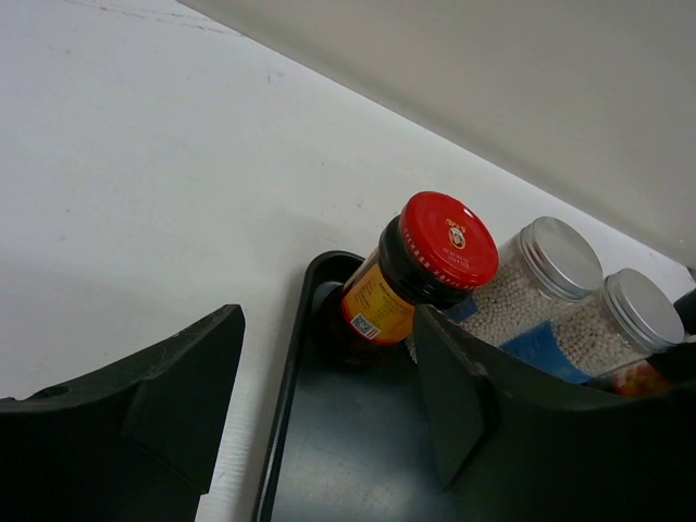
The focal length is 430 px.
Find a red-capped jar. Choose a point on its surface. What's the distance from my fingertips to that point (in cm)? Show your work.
Where the fingertips would meet: at (326, 314), depth ≈ 14.9 cm
Red-capped jar: at (436, 252), depth ≈ 22.7 cm
Ahead = object depth − fingertip depth = 22.7 − 14.9 = 7.8 cm
Right of the fingertips ≈ 5.7 cm
Down from the fingertips ≈ -2.4 cm
Distance = √(ahead² + right² + down²) = √(7.8² + 5.7² + (-2.4)²) = 10.0 cm
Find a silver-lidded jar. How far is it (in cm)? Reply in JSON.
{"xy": [624, 323], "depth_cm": 26.8}
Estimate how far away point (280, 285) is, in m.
0.34
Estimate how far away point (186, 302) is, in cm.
29.3
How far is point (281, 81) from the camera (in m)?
0.50
